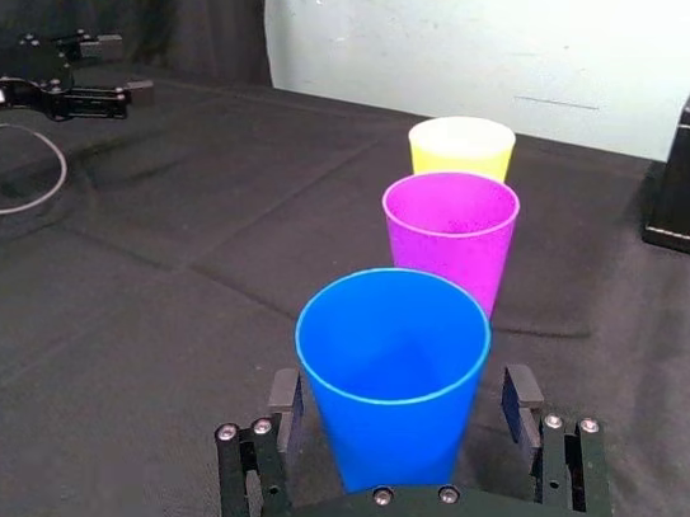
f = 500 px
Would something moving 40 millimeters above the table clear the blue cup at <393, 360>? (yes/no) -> No
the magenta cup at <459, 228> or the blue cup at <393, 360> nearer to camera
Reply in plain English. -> Depth-wise, of the magenta cup at <459, 228> and the blue cup at <393, 360>, the nearer is the blue cup.
